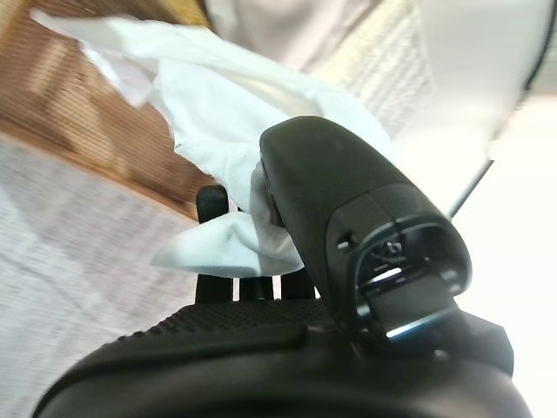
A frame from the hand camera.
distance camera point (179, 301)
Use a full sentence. In camera coordinates, point (179, 301) has a depth of 1021 mm.
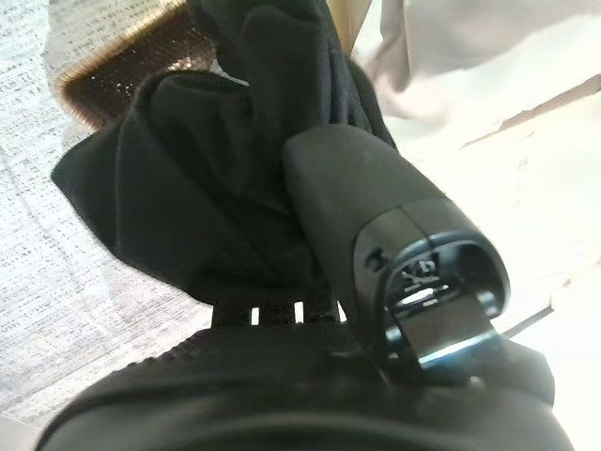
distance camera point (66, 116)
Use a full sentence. In camera coordinates, point (66, 116) has a depth of 592 mm.
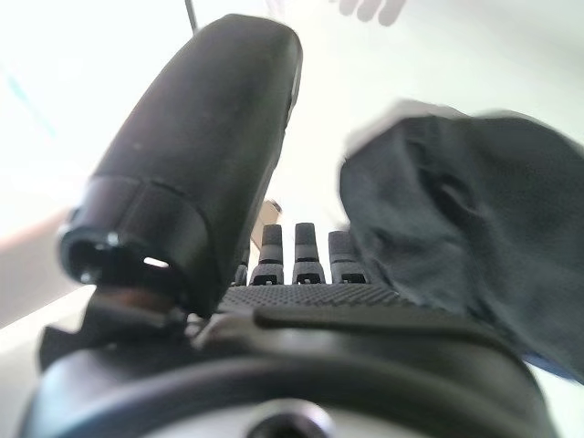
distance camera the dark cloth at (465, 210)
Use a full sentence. In camera coordinates, the dark cloth at (465, 210) has a depth of 296 mm.
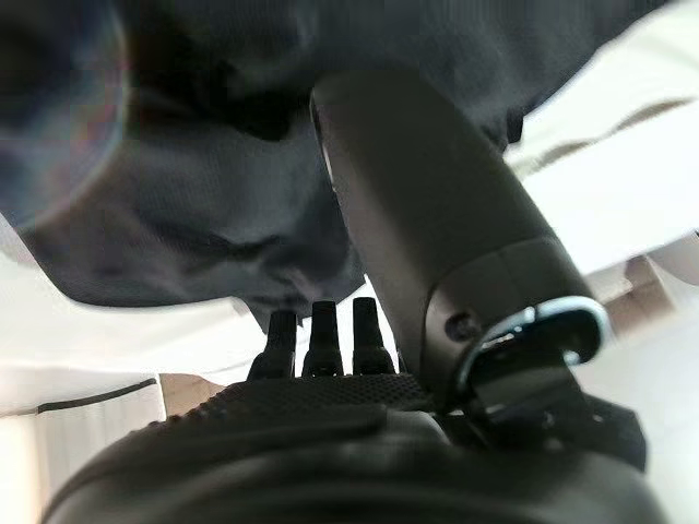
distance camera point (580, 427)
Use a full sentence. In camera coordinates, point (580, 427) has a depth of 51 mm.
